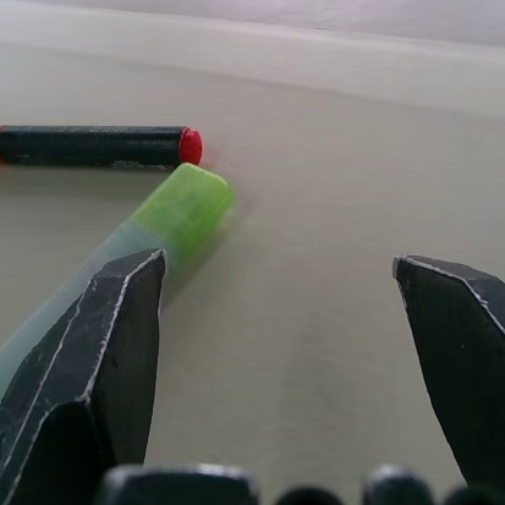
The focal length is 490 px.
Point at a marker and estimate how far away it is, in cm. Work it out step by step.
Pixel: (121, 147)
Edge pixels: (72, 165), (73, 126)
Span in pixels = sqrt((73 - 72)^2 + (165 - 126)^2) = 39 px
Real span ≈ 1.5 cm
Distance from the camera = focal length * real span / span in pixels = 490 * 1.5 / 39 = 18.8 cm
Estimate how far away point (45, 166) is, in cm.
18.9
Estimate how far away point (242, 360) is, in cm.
11.8
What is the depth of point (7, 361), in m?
0.125
